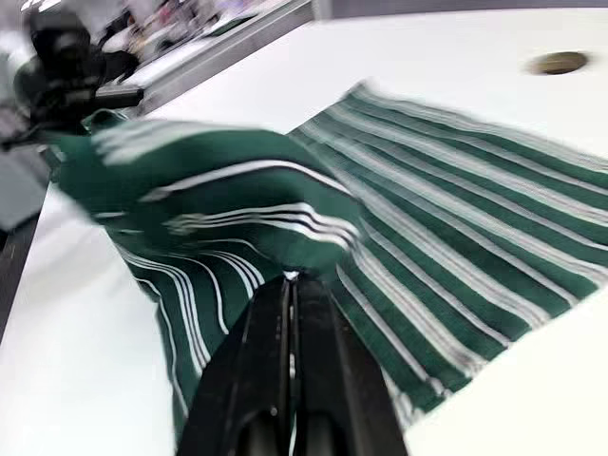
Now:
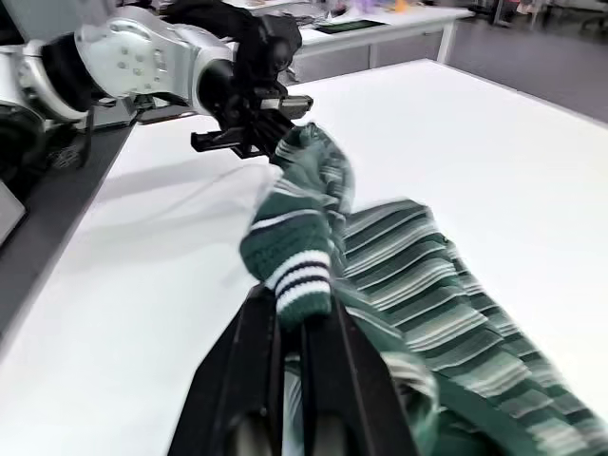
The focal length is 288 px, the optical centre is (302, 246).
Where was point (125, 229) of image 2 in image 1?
[69, 262]
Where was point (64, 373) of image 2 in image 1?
[46, 391]
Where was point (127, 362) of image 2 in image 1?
[102, 353]
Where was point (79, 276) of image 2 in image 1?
[37, 316]
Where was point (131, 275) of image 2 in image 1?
[85, 292]
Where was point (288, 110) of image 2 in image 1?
moved
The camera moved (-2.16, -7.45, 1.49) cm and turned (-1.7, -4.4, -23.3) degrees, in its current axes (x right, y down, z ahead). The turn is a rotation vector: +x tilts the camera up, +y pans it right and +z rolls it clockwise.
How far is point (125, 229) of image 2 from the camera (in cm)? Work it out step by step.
Same point in image 1: (69, 262)
Lens distortion: small
With the camera's turn undone = (69, 262) rotated by (1.7, 4.4, 23.3) degrees = (116, 169)
Shift in y = 169 - 229 = -60 px
Pixels from centre = 169 - 246 = -77 px
Depth = (focal length * move down - pixels from centre * move ahead) / shift = (288 * (-7.45) - (-77) * 1.49) / (-60) = (-2145.6 - (-114.73)) / (-60) = -2030.87 / (-60) = 33.8 cm
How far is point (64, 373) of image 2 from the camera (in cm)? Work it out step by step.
Same point in image 1: (46, 391)
Lens distortion: small
With the camera's turn undone = (46, 391) rotated by (1.7, 4.4, 23.3) degrees = (54, 272)
Shift in y = 272 - 373 = -101 px
Pixels from centre = 272 - 246 = 26 px
Depth = (focal length * move down - pixels from centre * move ahead) / shift = (288 * (-7.45) - 26 * 1.49) / (-101) = (-2145.6 - 38.74) / (-101) = -2184.34 / (-101) = 21.6 cm
